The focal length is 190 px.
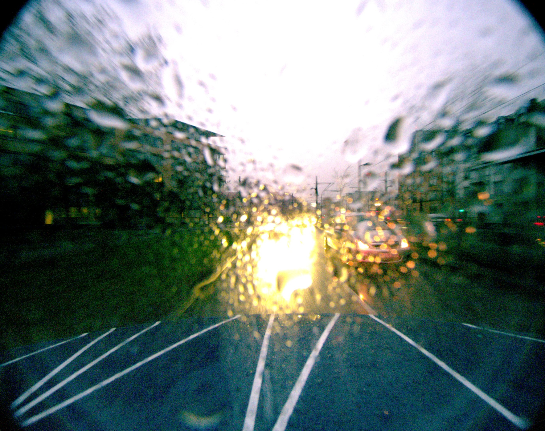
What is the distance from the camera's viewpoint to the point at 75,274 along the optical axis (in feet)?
16.8

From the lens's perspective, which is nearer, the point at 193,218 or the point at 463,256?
the point at 463,256

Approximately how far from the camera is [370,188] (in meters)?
30.2

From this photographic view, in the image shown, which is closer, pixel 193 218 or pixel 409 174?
pixel 193 218

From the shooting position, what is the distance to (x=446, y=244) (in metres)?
6.61

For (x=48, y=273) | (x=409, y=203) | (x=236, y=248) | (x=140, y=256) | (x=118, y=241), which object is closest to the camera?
(x=48, y=273)

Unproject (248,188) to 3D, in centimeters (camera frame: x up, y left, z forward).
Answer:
(687, 595, 4461)

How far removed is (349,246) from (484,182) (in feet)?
147

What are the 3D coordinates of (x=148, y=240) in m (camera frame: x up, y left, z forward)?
(-1.48, 8.14, 12.46)

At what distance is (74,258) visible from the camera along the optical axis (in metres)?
6.50

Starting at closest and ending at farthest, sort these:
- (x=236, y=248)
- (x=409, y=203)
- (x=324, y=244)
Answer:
(x=324, y=244) < (x=236, y=248) < (x=409, y=203)

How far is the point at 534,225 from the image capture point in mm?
3908

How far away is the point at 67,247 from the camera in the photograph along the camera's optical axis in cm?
922

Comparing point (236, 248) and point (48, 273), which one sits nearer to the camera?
point (48, 273)

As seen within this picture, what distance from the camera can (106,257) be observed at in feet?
21.6

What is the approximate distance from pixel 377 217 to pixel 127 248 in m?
44.6

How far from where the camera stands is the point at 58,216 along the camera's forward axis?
28807 millimetres

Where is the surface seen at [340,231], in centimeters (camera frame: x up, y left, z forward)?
(-50, -239, 681)

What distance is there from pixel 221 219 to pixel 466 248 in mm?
46160

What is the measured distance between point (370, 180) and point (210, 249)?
28999 millimetres

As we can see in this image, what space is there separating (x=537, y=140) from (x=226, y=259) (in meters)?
46.2

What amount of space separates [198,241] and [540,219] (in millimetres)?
12377

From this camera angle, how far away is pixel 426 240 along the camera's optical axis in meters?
6.66
